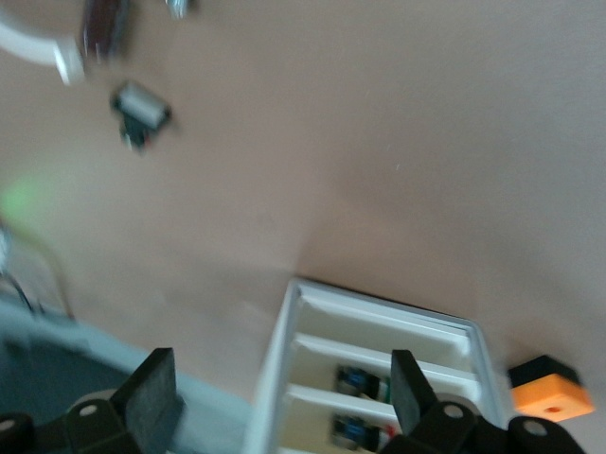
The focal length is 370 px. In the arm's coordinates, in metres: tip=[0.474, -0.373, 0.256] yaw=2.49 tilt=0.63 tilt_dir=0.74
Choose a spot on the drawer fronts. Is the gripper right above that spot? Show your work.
Drawer fronts: pixel (379, 353)
Going straight down, the gripper lands at: (328, 122)
Error right in the picture ~ 0.080 m
Error up in the picture ~ -0.276 m
Picture right, in the arm's axes = (cos(yaw), sin(yaw)) = (cos(2.49), sin(2.49)) = (-0.795, 0.606)
Picture up, in the arm's axes = (-sin(yaw), cos(yaw)) = (-0.606, -0.795)
Move = error right * picture right + error up * picture up = 0.080 * (-0.795, 0.606) + (-0.276) * (-0.606, -0.795) = (0.104, 0.268) m
New position = tip + move = (0.474, -0.373) + (0.104, 0.268) = (0.578, -0.105) m
Distance to move = sqrt(0.104**2 + 0.268**2) = 0.287 m
Lined up (within 0.02 m)? 0.287 >= 0.02, so no
